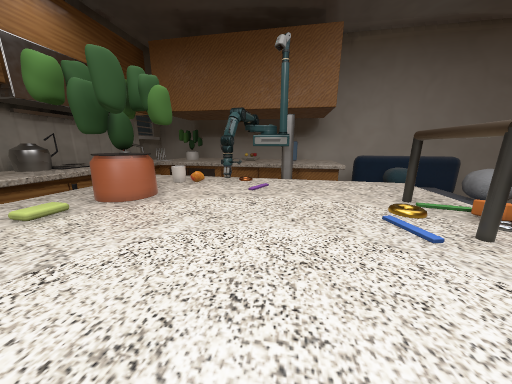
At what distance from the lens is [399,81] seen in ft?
9.729

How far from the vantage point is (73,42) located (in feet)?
6.135

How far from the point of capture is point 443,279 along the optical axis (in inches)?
13.04

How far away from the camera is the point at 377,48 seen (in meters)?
2.923

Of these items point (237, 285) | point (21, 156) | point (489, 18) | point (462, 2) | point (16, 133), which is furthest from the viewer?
point (489, 18)

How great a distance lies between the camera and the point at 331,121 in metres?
3.257

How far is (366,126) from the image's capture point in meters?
3.180

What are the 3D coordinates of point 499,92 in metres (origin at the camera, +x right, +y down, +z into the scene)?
(3.468, -1.417, 2.783)

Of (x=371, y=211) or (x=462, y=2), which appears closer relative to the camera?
(x=371, y=211)

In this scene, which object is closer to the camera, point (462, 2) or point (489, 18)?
point (462, 2)

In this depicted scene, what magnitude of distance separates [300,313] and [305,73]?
2.523 metres

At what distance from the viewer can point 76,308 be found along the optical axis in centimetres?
26.9

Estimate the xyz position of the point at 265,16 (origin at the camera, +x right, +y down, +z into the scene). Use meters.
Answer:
(0.126, -2.326, 2.589)

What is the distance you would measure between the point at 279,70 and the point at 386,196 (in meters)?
2.010

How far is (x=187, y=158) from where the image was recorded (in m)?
3.079

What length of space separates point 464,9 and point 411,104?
3.645 ft

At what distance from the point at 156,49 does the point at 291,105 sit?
1.845 m

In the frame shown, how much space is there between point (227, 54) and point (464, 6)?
295.5 centimetres

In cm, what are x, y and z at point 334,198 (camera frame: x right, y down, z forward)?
(33.9, 2.8, 84.3)

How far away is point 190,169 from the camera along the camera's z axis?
2.742 metres

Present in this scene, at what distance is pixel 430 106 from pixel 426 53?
744 millimetres

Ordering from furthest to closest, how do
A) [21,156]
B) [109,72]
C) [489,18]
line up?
[489,18] → [21,156] → [109,72]

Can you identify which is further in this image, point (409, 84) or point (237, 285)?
point (409, 84)
